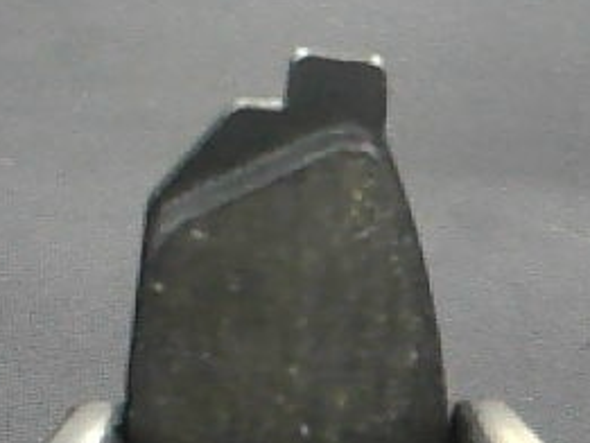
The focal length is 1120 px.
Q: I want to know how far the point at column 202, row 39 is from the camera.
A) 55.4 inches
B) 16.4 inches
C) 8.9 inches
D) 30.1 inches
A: D)
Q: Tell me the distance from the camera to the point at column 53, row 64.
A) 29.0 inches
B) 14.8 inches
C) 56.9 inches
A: A)
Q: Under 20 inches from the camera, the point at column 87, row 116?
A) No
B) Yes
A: A)
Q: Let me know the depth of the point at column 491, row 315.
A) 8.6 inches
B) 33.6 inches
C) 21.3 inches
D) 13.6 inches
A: C)
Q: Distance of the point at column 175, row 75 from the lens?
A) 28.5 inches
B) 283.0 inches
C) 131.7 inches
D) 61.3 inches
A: A)
